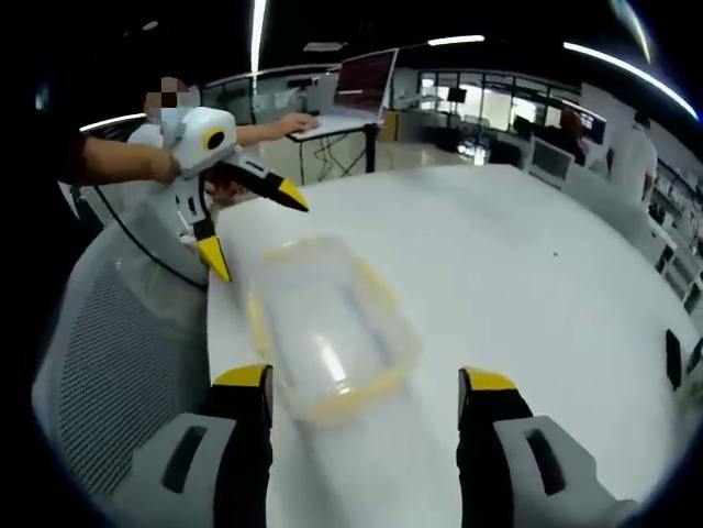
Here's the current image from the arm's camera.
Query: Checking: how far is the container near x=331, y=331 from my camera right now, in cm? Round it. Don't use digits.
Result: twenty-four centimetres
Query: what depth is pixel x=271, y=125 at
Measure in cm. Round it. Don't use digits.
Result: forty-nine centimetres
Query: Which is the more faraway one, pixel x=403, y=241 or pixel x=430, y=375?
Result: pixel x=403, y=241
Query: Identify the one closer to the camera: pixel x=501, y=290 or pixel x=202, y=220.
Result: pixel x=202, y=220
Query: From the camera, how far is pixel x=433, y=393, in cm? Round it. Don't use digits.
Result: nineteen centimetres
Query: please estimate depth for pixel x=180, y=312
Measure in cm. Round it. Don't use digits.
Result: twenty-four centimetres
